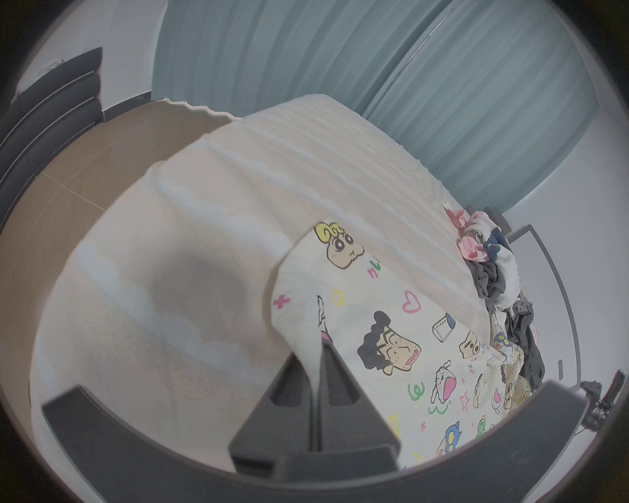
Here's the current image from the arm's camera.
Query: How far into the scene is point column 257, row 106, counting from the camera, in mm?
Result: 931 mm.
Query: Guess how far point column 295, row 280 is from the lens. Report lengths in mm.
Result: 101 mm.
Query: farther from camera: point column 208, row 380 or point column 229, row 143?
Result: Point column 229, row 143.
